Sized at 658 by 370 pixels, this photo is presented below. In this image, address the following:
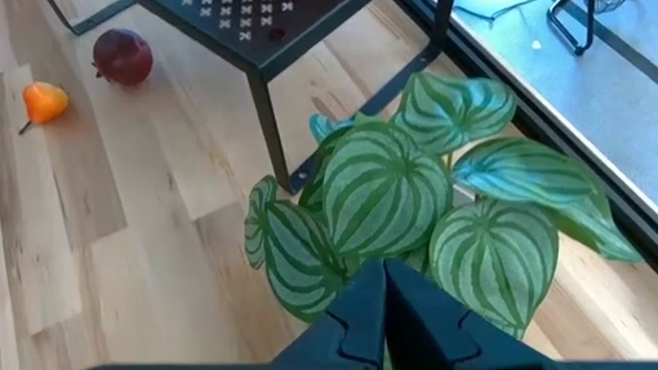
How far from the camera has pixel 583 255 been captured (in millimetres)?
291

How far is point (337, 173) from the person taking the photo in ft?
0.596

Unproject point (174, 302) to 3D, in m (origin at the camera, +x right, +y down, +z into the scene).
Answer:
(-0.107, 0.082, 0.293)

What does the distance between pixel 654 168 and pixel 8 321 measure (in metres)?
1.637

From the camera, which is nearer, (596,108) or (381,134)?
(381,134)

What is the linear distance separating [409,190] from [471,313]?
0.106m

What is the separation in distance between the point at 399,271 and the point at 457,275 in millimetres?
85

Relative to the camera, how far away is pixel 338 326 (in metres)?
0.068

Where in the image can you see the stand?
(276, 16)

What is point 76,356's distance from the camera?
0.906ft

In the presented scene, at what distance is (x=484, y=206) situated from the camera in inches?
6.77

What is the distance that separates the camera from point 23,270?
312mm

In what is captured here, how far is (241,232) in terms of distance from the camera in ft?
1.046

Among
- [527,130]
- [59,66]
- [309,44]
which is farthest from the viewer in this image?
[59,66]

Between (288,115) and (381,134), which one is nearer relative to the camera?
(381,134)

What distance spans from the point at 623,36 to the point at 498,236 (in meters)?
1.941

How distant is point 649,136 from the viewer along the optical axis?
1.373m

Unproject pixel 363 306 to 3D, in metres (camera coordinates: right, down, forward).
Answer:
(0.006, 0.022, 0.076)

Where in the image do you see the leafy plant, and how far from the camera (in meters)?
(418, 201), 0.174 meters
